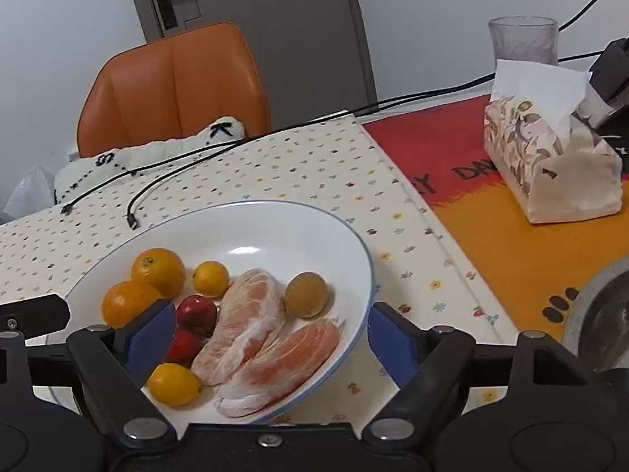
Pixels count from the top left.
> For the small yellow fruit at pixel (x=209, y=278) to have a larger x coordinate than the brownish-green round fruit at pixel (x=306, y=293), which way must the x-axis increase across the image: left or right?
left
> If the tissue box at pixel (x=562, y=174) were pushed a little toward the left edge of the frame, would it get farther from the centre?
no
